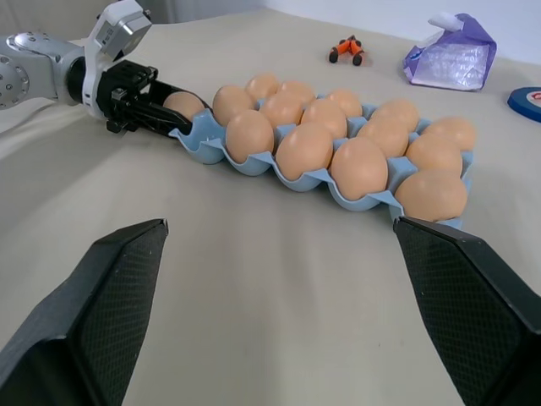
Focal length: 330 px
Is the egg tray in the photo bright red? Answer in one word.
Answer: No
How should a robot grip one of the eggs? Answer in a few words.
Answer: Gently, with light, even pressure.
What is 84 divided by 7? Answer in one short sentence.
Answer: 84 divided by 7 is 12.
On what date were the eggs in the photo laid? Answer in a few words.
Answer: Can't tell from the photo.
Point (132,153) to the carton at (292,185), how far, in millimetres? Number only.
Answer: 166
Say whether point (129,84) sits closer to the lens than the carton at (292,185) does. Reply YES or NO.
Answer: NO
